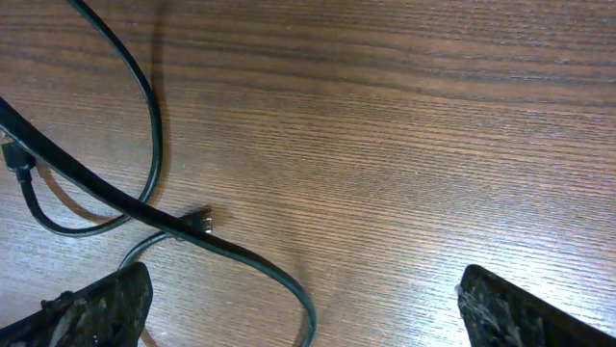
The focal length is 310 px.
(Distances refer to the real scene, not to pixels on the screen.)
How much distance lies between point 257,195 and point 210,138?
0.046 metres

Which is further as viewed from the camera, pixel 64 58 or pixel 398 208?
pixel 64 58

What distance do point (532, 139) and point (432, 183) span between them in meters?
0.053

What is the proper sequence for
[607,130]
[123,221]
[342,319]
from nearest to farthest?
[607,130], [342,319], [123,221]

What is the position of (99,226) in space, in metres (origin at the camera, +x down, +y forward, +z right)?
(0.037, 0.215, -0.143)

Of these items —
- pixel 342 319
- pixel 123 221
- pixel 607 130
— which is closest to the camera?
pixel 607 130

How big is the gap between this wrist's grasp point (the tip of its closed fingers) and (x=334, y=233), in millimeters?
92

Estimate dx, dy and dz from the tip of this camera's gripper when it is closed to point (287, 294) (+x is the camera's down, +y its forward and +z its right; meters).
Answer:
(0.042, 0.102, -0.011)

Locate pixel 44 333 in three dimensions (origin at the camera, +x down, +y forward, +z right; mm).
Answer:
(31, 60, -50)

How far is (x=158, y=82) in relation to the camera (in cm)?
19.7

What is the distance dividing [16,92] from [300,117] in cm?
20.9

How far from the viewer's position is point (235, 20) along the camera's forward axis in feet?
0.596

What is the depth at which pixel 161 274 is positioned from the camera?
215mm

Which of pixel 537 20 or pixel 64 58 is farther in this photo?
pixel 64 58

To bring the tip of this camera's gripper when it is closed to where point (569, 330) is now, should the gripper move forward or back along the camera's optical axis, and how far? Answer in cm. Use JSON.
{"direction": "back", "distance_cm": 3.4}

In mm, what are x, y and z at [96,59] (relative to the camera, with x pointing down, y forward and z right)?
(-75, 204, -138)

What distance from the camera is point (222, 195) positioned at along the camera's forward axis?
7.77 inches

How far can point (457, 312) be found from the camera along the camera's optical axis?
0.176 metres

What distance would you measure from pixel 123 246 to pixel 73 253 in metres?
0.046

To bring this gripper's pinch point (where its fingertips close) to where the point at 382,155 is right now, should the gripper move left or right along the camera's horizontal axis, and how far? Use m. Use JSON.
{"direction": "right", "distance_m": 0.043}

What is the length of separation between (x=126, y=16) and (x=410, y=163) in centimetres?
19.6

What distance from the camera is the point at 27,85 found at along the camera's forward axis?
219mm

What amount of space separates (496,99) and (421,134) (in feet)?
0.131

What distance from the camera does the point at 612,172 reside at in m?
0.152

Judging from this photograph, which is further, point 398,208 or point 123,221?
point 123,221

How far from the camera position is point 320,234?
0.614 feet

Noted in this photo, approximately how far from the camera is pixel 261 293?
0.201 metres
